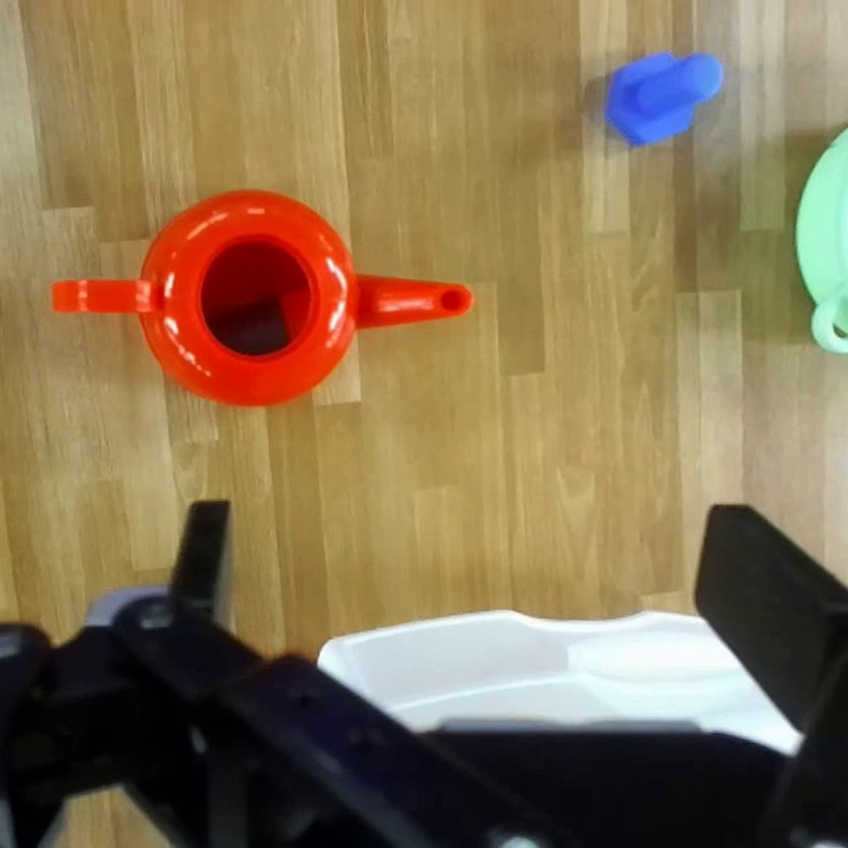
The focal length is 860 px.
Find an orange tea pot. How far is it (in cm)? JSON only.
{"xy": [251, 379], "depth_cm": 39.8}
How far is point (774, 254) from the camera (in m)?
0.51
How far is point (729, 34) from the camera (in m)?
0.49
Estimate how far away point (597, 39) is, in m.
0.48
